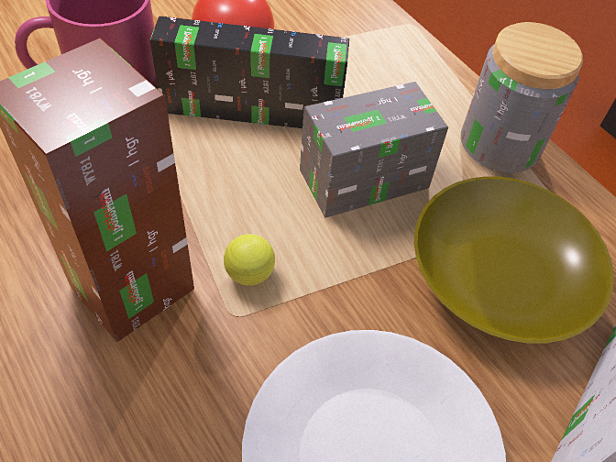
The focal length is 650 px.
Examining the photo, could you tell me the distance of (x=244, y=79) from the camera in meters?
0.60

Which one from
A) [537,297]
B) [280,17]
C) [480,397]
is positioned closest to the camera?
[480,397]

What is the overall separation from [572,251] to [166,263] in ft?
1.12

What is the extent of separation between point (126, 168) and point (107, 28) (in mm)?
246

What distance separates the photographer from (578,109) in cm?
211.7

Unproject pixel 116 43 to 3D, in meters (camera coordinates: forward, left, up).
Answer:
(0.587, 0.170, 0.167)

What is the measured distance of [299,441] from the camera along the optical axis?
0.46 meters

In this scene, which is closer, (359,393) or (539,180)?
(359,393)

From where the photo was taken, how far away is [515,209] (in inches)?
22.91

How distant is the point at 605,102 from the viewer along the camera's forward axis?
2148 mm

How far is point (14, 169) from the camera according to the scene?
59.5 cm

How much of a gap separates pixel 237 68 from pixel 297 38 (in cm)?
6.0

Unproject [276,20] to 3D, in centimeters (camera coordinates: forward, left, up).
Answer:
(74.9, 3.6, 24.1)

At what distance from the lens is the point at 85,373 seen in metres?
0.48

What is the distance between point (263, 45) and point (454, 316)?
28.9cm

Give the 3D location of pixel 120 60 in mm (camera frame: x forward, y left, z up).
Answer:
(380, 108, 98)

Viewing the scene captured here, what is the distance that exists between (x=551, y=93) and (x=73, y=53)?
37.8 centimetres

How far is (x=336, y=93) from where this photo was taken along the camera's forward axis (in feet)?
1.98

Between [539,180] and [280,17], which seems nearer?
[539,180]

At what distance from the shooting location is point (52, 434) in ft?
1.50

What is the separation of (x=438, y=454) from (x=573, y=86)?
0.33 m

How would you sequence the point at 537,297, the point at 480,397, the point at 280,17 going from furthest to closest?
1. the point at 280,17
2. the point at 537,297
3. the point at 480,397
